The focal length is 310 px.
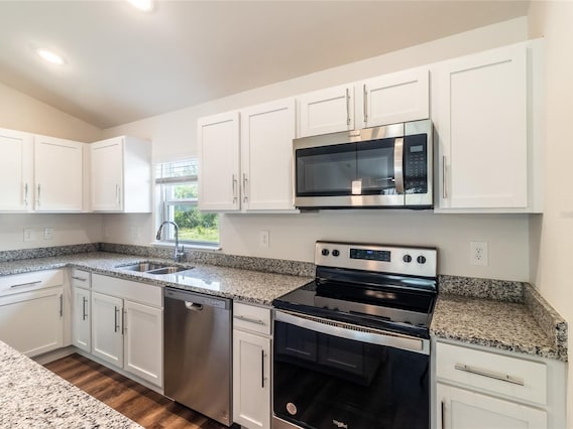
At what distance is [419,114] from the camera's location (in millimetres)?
1590

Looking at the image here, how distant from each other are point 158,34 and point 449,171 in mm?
1990

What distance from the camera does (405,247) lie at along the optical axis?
1.87 metres

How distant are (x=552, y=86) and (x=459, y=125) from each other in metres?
0.34

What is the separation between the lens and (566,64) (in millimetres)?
1106

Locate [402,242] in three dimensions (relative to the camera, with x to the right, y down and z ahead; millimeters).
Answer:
(716, 173, 1946)

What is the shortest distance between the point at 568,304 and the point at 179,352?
2.02 meters

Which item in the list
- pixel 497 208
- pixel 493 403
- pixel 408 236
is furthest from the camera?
pixel 408 236

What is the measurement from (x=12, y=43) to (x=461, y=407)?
3.71 m

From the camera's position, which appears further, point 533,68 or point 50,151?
point 50,151

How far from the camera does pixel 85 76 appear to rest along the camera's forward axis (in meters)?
2.60

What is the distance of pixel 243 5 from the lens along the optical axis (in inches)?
69.0

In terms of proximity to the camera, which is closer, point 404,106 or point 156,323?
point 404,106

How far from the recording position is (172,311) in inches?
80.8

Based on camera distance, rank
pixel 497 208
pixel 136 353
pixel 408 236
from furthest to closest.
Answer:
pixel 136 353 → pixel 408 236 → pixel 497 208

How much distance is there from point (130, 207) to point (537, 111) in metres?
3.12

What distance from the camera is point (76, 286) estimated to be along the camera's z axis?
275 cm

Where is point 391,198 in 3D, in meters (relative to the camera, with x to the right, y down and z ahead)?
(0.53, -0.08, 1.57)

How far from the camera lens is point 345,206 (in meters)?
1.71

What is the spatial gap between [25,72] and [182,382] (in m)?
3.00

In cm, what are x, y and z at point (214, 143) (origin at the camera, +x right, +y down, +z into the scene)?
(-54, -53, 228)

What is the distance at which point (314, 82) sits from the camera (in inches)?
88.3
